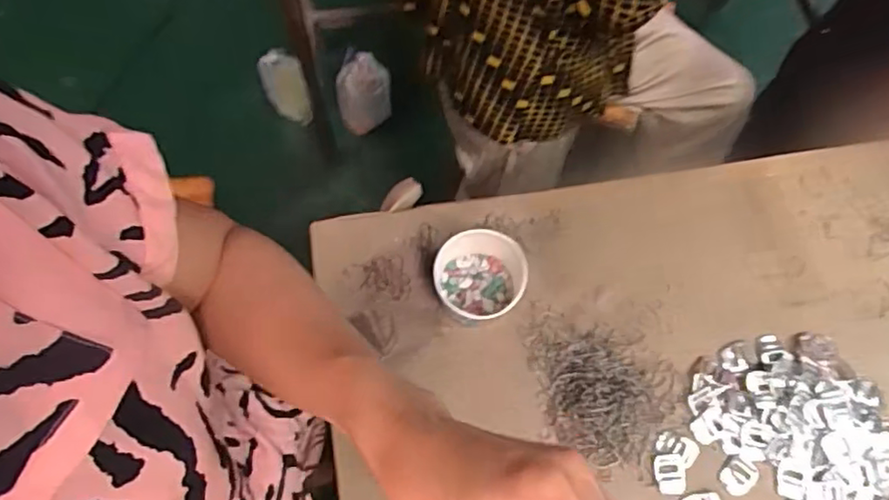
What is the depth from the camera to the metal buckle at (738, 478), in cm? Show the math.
Edge pixels: (720, 468), (755, 485)
Actual span parallel to the image plane: about 4.0 cm
Span in pixels = sqrt((755 - 720)^2 + (485 - 468)^2) = 39 px
Focal length: about 630 px
Depth = focal length * actual span / span in pixels = 630 * 4.0 / 39 = 64.6 cm
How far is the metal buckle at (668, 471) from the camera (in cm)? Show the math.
Edge pixels: (671, 453), (671, 495)
Actual span parallel to the image plane: about 4.2 cm
Span in pixels = 495 - 453 = 42 px
Depth = focal length * actual span / span in pixels = 630 * 4.2 / 42 = 63.0 cm
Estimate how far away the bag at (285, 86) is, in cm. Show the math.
Edge pixels: (274, 48), (300, 125)
Actual span parallel to the image plane: about 20.4 cm
Span in pixels = sqrt((300 - 274)^2 + (125 - 48)^2) = 81 px
Depth = focal length * actual span / span in pixels = 630 * 20.4 / 81 = 158.7 cm
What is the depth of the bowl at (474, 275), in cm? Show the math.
Edge pixels: (431, 275), (528, 275)
Actual span parallel to the image plane: about 10.5 cm
Span in pixels = 528 - 431 = 97 px
Depth = focal length * actual span / span in pixels = 630 * 10.5 / 97 = 68.2 cm
